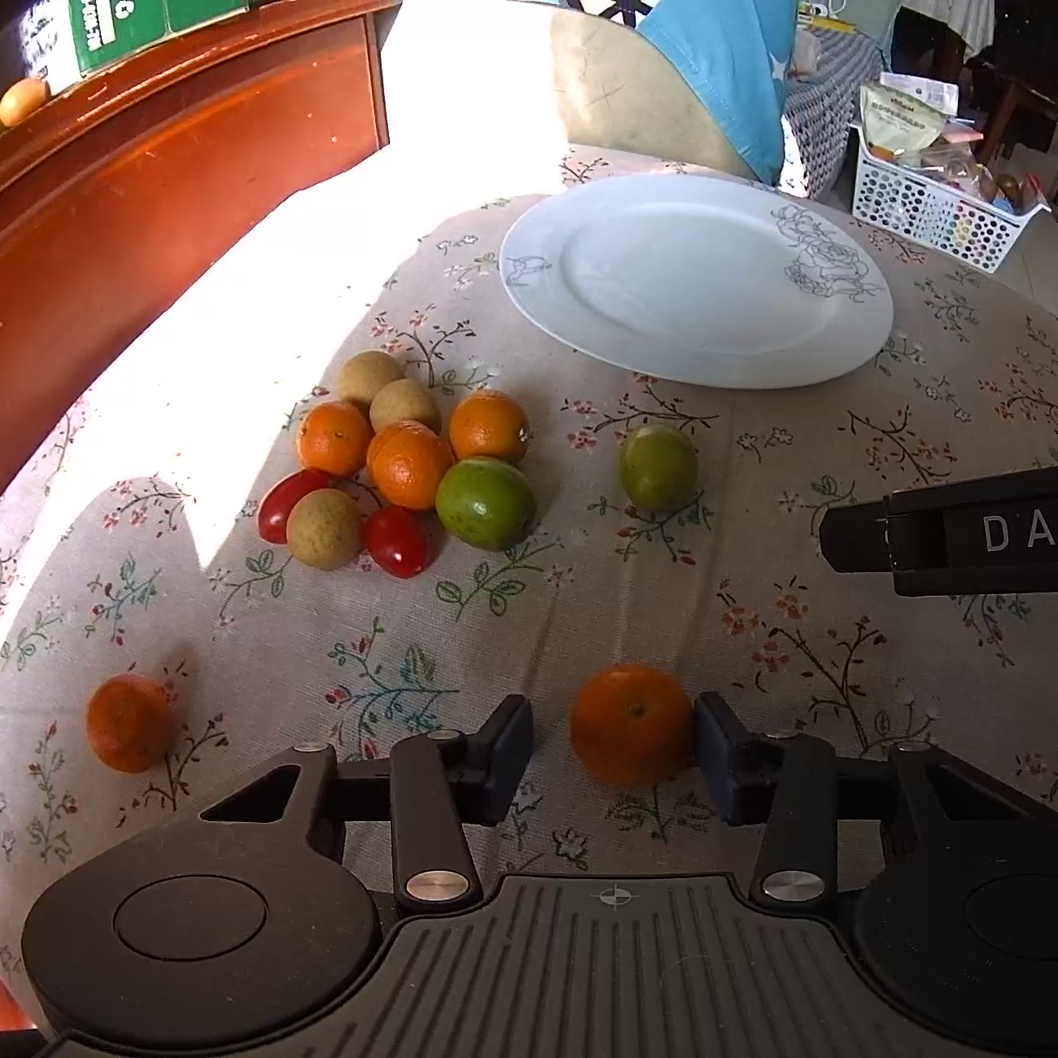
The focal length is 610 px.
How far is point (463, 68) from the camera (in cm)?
34.5
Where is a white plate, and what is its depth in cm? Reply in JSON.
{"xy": [698, 277], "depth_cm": 28.6}
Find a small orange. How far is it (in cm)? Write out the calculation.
Pixel: (631, 723)
Edges: (628, 663), (632, 788)
Span in the image = √((632 - 628)² + (788 - 663)²) = 125 px
True span ≈ 3.1 cm
Distance from the camera = focal length × true span / span in the image = 610 × 3.1 / 125 = 15.1 cm
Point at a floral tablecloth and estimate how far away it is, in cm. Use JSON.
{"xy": [833, 455], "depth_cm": 23.3}
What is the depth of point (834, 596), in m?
0.20
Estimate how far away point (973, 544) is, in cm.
9.7
